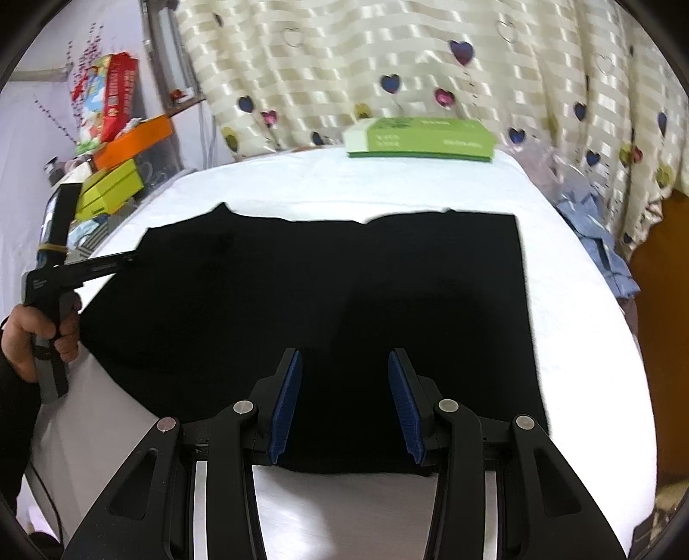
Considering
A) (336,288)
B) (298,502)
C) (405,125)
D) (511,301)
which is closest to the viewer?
(298,502)

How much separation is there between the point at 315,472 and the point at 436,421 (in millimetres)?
71

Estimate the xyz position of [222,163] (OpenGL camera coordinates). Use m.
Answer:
(-0.366, 0.388, -0.690)

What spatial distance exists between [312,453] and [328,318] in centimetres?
7.8

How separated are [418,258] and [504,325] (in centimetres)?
7.0

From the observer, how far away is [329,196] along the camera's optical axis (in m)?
0.308

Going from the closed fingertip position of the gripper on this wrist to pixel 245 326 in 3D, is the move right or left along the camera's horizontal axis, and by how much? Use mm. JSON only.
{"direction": "left", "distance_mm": 65}

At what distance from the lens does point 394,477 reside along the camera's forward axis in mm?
100

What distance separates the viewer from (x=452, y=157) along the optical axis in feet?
1.143

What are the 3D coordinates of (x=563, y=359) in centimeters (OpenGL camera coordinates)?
(13.9, -4.4, -12.0)

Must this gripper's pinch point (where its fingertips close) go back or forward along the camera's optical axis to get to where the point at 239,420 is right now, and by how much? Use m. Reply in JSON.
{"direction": "back", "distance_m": 0.061}

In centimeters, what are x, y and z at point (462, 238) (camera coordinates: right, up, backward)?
(7.9, 3.3, -16.1)

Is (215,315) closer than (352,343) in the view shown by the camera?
No

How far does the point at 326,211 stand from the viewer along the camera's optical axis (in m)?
0.281

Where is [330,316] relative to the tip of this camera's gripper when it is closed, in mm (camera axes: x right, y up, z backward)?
(-8, 21, -28)

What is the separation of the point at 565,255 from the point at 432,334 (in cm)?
17.3

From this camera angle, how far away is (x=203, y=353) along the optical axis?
0.156 meters

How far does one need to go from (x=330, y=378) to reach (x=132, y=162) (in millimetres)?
795

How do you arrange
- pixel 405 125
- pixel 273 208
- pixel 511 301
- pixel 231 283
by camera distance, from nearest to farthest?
1. pixel 511 301
2. pixel 231 283
3. pixel 273 208
4. pixel 405 125

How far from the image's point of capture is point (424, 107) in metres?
0.454

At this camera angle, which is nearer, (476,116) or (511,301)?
(511,301)

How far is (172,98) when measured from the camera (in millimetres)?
564

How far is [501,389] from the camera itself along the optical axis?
4.16 inches

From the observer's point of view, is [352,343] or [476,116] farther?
[476,116]

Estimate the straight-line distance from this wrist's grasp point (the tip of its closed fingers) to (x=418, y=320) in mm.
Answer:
46

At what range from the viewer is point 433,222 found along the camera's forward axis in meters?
0.181

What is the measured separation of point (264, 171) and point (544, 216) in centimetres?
43.5
